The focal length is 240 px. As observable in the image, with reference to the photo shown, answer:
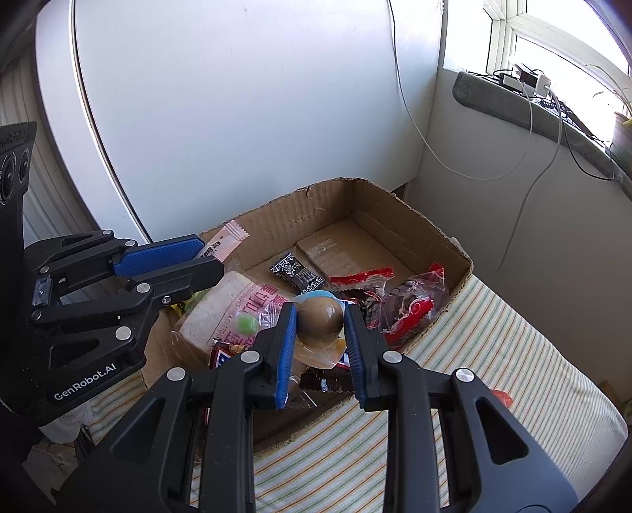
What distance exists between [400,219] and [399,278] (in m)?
0.059

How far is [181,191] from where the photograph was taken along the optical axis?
9.34 inches

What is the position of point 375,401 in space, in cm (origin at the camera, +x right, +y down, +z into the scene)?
(1.9, 4.9, 6.6)

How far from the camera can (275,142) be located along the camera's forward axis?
0.286 m

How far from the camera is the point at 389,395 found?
0.065 meters

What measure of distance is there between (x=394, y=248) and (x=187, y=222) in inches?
9.55

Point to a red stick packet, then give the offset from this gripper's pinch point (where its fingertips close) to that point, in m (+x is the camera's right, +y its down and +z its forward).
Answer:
(363, 277), offset (0.039, -0.013, 0.078)

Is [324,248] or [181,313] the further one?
[324,248]

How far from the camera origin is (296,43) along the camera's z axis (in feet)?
0.679

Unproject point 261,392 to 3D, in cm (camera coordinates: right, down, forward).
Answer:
(-1.7, 4.5, 6.6)

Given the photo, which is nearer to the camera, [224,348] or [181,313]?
[224,348]

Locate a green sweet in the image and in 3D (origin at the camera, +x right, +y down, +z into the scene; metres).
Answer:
(245, 324), at (-0.048, 0.051, 0.155)

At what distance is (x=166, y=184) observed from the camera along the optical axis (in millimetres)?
219

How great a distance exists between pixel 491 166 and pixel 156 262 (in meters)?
0.594

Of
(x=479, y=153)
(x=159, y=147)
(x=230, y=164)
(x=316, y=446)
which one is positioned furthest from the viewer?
(x=479, y=153)

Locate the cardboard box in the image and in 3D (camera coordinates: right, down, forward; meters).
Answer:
(418,225), at (0.097, -0.023, 0.217)

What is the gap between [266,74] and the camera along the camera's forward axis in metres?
0.215

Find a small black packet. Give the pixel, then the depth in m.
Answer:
(296, 272), 0.235 m

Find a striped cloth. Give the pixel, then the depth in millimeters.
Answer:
[513,355], 169 millimeters

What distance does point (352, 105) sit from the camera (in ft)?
1.067

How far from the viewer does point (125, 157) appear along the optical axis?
0.167 metres

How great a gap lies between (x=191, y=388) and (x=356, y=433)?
14.5 cm
